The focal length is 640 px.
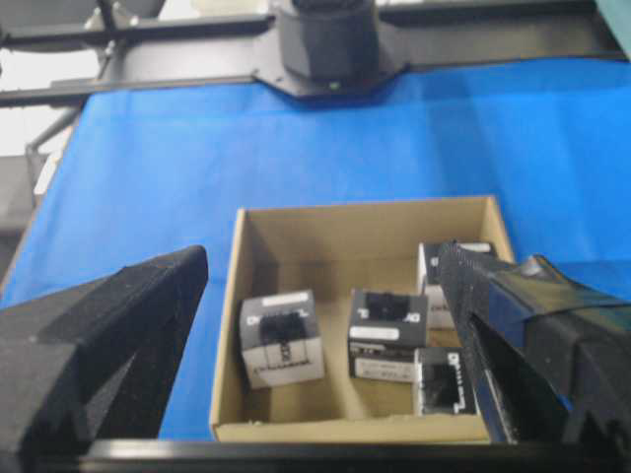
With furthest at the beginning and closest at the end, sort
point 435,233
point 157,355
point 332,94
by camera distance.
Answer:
1. point 332,94
2. point 435,233
3. point 157,355

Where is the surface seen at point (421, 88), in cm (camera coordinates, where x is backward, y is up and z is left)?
(-78.0, 19.2, -13.4)

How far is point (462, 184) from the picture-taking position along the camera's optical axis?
648 millimetres

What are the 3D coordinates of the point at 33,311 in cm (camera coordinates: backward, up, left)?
(-10.1, -1.0, 4.4)

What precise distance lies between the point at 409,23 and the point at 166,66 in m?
0.344

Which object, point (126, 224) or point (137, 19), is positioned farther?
point (137, 19)

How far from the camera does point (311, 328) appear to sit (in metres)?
0.462

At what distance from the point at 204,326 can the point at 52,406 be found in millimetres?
465

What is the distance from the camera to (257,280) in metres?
0.573

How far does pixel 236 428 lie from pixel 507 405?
30.9cm

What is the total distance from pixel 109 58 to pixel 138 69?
6.1 centimetres

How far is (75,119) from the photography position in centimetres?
82.3

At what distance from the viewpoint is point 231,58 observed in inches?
34.44

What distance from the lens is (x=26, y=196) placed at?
0.751 meters

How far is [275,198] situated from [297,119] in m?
0.141

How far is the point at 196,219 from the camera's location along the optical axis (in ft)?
2.109

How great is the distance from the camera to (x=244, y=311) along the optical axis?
0.481 meters

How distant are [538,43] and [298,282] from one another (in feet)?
1.644

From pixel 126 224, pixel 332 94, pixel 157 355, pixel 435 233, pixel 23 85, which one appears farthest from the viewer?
pixel 23 85

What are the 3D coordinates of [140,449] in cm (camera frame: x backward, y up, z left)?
(-8.0, -2.6, 2.1)

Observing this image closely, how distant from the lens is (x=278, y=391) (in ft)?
1.608

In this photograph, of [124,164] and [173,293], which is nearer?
[173,293]

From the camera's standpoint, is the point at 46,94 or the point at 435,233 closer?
the point at 435,233
